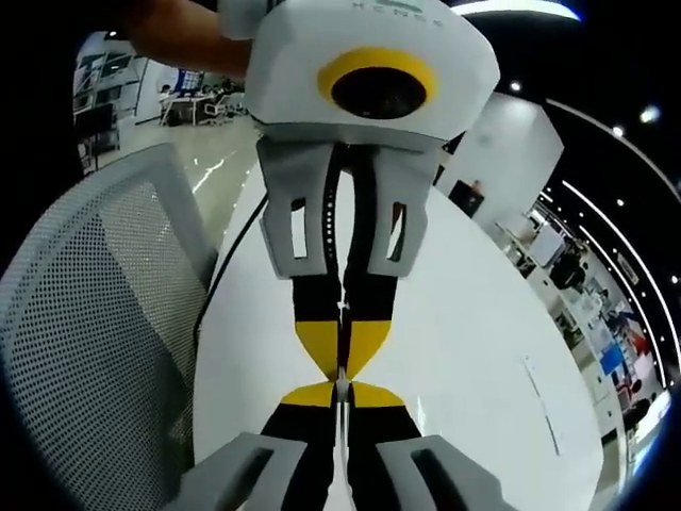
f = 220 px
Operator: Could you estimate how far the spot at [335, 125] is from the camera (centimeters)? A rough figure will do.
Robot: 7 cm
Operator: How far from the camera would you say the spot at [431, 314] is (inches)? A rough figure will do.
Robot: 14 in
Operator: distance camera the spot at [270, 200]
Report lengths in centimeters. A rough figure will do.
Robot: 10 cm
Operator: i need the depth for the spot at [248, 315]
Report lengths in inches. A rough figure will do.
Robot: 9 in
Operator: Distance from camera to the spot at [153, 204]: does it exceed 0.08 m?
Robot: yes
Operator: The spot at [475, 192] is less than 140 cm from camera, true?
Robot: no
